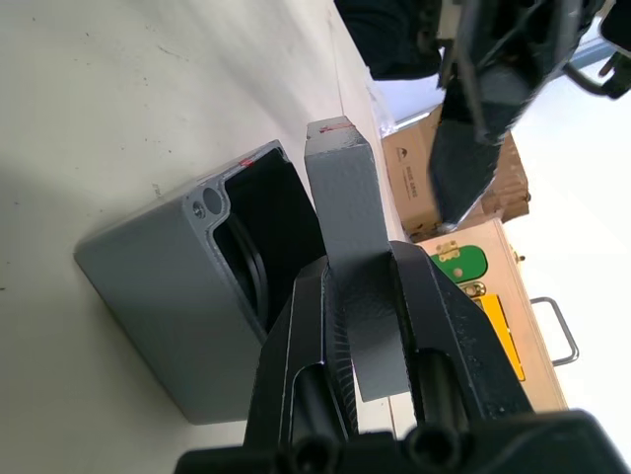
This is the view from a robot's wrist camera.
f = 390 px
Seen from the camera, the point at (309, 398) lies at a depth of 6 centimetres.
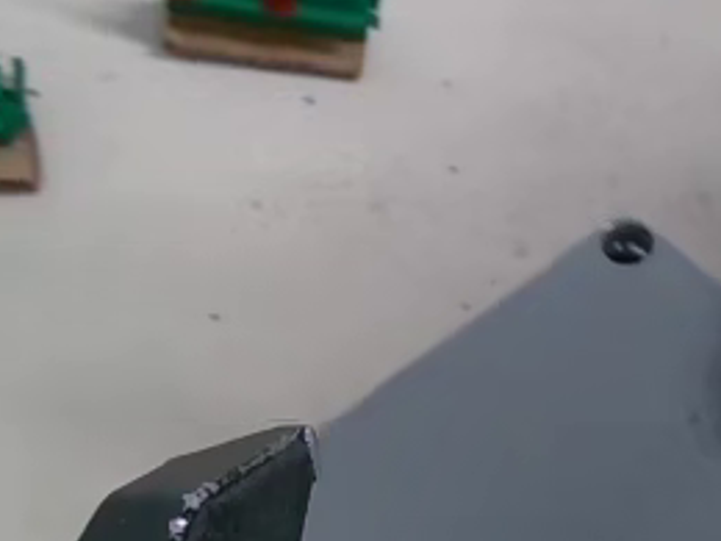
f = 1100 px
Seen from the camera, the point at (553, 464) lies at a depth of 13 centimetres.
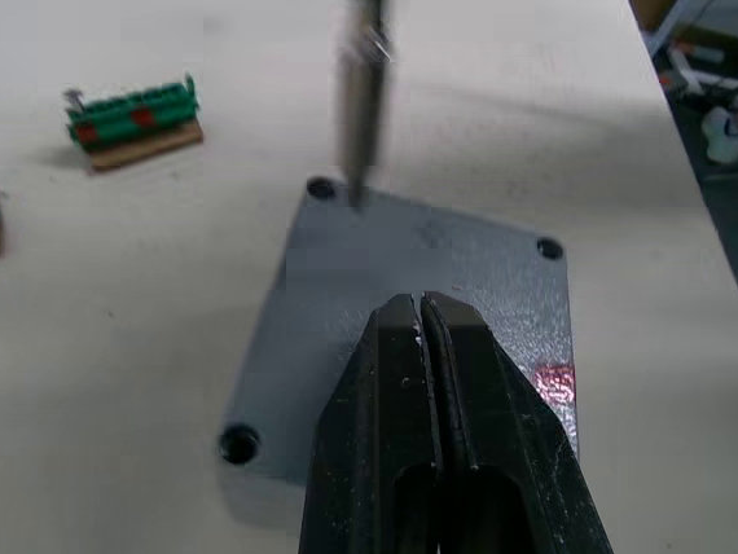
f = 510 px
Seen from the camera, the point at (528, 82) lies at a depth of 28 centimetres.
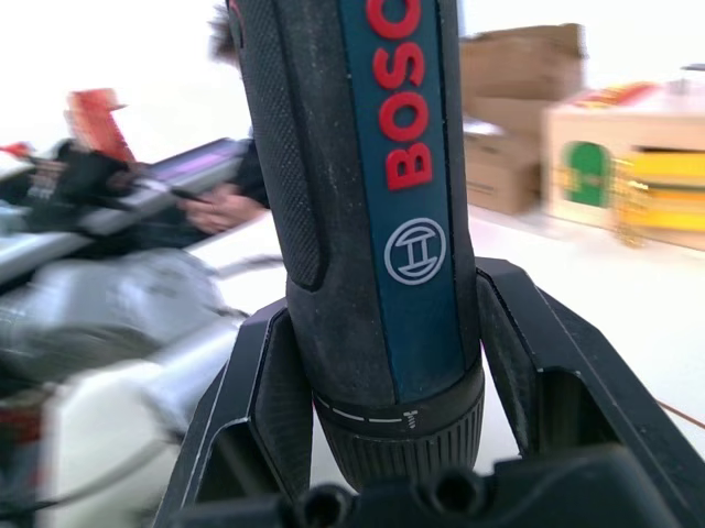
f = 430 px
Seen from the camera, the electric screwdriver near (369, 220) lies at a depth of 6 centimetres.
